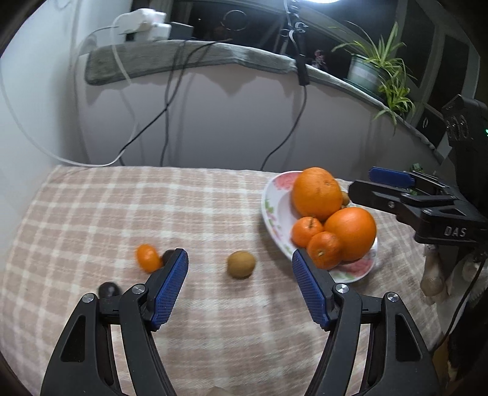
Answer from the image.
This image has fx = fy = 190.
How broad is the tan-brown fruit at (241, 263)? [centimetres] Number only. 2.7
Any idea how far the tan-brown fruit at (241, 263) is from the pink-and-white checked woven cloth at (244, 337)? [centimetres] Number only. 7.2
